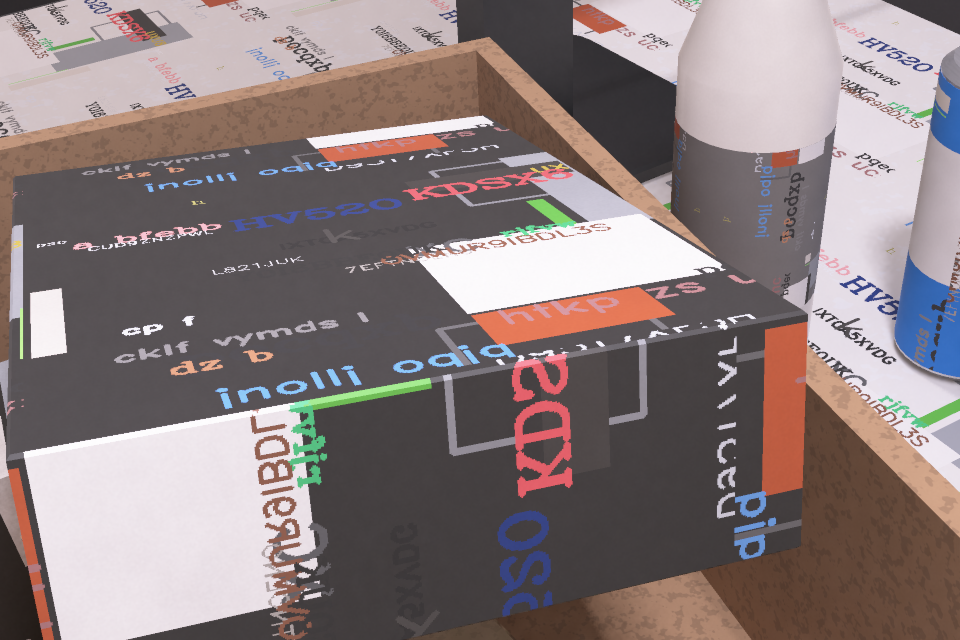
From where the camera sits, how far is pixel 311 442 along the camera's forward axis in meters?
0.25

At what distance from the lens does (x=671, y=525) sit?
285 millimetres

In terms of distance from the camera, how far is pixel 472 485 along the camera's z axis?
0.874 feet

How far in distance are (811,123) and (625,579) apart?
0.813 ft

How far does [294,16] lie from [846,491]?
632 mm

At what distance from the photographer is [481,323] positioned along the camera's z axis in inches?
11.09

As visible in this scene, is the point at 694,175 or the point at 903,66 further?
the point at 903,66

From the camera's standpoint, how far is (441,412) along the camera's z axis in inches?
10.19

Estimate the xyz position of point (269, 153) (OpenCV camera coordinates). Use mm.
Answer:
(-68, -54, 434)

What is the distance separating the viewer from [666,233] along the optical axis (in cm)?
33.1

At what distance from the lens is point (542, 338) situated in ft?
0.89

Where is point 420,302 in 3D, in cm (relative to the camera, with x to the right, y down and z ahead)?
(-1.3, -0.4, 29.6)

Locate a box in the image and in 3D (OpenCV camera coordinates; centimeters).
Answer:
[379, 391], at (-1.9, 1.4, 25.4)

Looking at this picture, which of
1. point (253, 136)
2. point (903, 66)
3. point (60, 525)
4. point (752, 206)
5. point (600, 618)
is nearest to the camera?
point (60, 525)

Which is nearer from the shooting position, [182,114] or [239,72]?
[182,114]

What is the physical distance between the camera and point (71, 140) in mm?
506

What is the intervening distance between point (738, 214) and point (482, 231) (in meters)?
0.18

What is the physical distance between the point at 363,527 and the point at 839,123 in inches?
21.72
